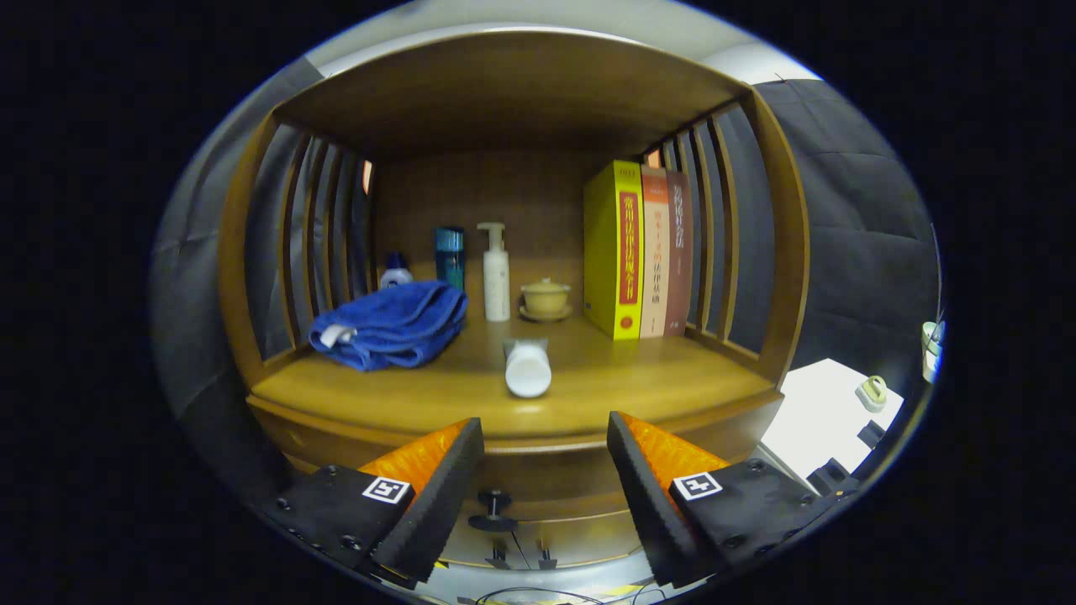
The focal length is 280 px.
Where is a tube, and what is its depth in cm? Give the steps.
Position in the image: (528, 368)
Edges: (505, 368), (550, 368)
Span in the image = 550 - 505 = 45 px
Real span ≈ 3.5 cm
Distance from the camera = focal length * real span / span in the image = 280 * 3.5 / 45 = 21.8 cm
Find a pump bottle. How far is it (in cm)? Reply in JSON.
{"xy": [496, 272], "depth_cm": 44.5}
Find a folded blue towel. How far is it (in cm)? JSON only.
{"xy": [390, 323], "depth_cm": 26.1}
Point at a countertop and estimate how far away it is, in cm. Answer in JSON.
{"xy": [639, 382], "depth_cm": 23.6}
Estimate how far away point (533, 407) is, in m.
0.20
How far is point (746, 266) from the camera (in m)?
0.79
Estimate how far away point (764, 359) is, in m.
0.21
